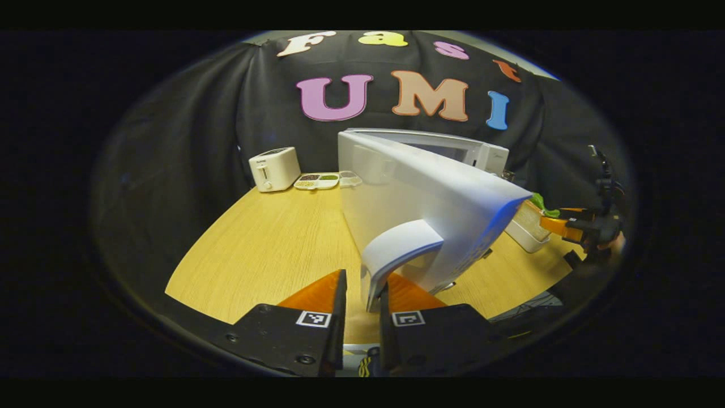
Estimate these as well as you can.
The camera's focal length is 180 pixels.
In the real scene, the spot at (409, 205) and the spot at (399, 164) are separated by 3.7cm, point to point.
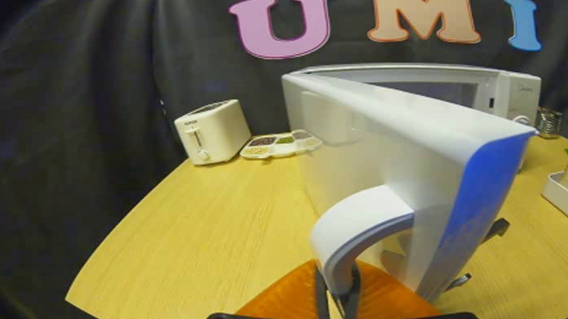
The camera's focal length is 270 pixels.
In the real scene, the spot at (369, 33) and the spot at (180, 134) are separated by 57.8cm, point to point.
